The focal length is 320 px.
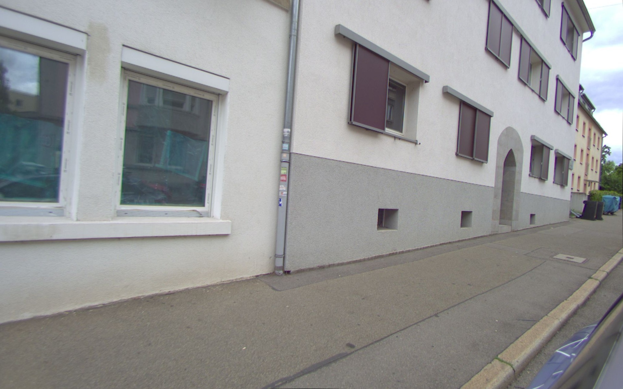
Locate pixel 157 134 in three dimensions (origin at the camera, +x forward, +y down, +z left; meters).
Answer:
(3.72, -0.62, 1.73)

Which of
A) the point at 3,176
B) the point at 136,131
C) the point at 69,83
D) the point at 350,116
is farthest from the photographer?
the point at 350,116

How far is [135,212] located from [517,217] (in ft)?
37.3

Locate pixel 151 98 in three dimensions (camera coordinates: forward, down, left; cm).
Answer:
(365, -101, 177)

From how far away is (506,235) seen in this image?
937 cm

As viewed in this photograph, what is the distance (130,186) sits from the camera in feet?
11.6

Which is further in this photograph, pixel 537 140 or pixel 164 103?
pixel 537 140

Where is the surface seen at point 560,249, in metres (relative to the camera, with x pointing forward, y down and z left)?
(7.72, 1.35, -6.06)

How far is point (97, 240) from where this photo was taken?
10.5ft

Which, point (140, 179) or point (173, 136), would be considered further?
point (173, 136)

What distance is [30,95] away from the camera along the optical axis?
2939 millimetres

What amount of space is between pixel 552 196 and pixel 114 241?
1581cm

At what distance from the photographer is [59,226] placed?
294 cm

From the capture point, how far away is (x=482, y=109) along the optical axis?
8261 mm

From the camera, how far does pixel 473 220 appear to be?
8.53 meters

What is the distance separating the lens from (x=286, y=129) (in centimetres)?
453

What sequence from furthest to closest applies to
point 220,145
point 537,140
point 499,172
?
point 537,140
point 499,172
point 220,145

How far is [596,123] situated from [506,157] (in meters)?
35.3

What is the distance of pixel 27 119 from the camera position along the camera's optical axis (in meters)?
2.96

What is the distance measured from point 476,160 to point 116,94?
323 inches

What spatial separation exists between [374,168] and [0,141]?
4.83m

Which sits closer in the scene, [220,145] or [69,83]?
[69,83]

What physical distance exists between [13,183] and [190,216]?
1.64 metres
